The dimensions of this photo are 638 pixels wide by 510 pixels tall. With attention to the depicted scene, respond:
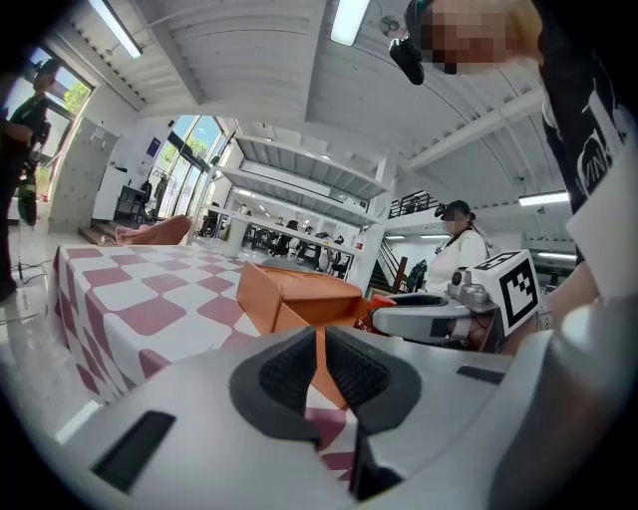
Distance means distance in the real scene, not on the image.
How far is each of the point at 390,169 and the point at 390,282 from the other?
13.487ft

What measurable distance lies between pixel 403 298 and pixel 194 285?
377 millimetres

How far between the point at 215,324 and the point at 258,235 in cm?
456.8

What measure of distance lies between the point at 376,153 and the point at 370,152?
99mm

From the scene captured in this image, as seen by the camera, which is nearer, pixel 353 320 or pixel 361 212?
pixel 353 320

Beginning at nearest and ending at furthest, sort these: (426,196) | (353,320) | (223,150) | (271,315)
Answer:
(271,315) < (353,320) < (223,150) < (426,196)

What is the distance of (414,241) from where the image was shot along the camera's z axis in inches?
218.22

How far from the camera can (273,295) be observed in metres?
0.189

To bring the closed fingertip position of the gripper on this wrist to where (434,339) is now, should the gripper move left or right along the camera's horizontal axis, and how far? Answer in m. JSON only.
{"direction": "right", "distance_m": 0.101}

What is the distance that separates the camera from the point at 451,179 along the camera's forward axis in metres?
2.108

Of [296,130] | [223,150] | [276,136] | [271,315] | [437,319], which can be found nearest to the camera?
[437,319]

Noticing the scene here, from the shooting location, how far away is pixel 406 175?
2328 millimetres

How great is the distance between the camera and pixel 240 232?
58.3 cm

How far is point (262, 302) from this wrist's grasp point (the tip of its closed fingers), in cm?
13.1

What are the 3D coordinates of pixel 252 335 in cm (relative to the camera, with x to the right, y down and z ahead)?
(-9.3, 11.2, 18.5)

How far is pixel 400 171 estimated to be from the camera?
2.285 meters

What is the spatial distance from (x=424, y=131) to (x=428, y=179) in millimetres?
1036

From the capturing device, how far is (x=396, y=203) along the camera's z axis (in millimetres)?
6098

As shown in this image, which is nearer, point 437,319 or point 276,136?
point 437,319

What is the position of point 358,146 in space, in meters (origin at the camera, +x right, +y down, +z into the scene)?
(0.607, -1.691, 2.017)

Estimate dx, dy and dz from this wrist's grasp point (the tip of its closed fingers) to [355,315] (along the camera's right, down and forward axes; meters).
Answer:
(0.082, 0.098, 0.246)

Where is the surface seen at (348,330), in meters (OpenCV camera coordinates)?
(0.019, 0.050, 0.094)

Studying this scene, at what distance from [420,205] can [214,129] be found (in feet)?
26.801

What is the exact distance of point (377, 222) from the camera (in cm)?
163.7

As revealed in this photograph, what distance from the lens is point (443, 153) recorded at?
148.9 cm

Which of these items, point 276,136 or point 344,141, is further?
point 276,136

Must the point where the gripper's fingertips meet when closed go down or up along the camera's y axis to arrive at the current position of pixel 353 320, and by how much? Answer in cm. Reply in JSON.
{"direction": "down", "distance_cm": 10.6}
